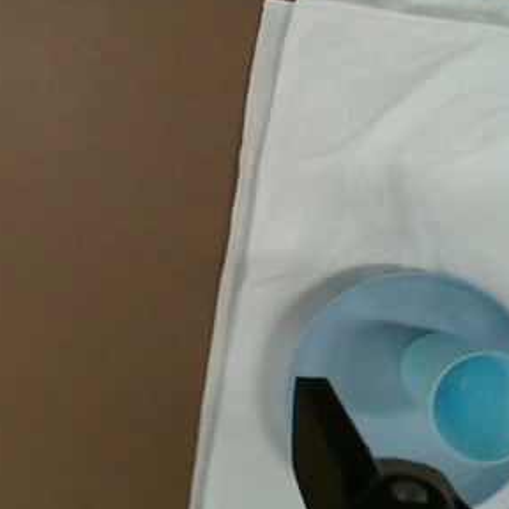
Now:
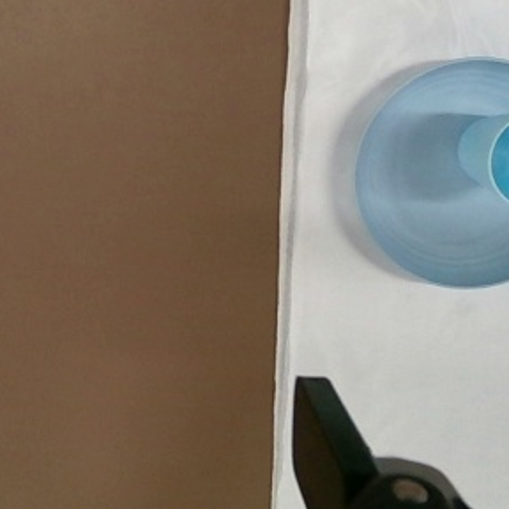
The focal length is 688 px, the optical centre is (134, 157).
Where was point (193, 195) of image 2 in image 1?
[110, 374]
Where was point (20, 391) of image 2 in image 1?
out of view
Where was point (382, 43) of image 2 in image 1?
[331, 238]
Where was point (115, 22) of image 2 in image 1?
[49, 176]
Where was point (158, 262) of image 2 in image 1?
[62, 443]
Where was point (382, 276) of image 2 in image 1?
hidden
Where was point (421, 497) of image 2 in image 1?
on the gripper
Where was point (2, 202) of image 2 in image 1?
out of view
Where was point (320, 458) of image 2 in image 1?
on the gripper
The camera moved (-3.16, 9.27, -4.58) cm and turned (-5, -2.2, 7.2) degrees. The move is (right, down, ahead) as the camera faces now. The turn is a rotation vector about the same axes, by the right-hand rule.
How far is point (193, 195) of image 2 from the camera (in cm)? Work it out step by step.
Match in image 1: (110, 374)
Lens distortion: small
Without the rotation = (110, 374) rotated by (5, 2.2, -7.2) degrees = (160, 309)
Parallax in y = 309 - 195 = 114 px
Pixels from centre = 309 - 157 = 152 px
Depth = (focal length * move down - pixels from centre * move ahead) / parallax = (688 * 9.27 - 152 * (-4.58)) / 114 = (6377.76 - (-696.16)) / 114 = 7073.92 / 114 = 62.1 cm
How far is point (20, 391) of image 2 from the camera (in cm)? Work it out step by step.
Match in image 1: out of view, so can't triangulate
Depth by eye: about 64.2 cm
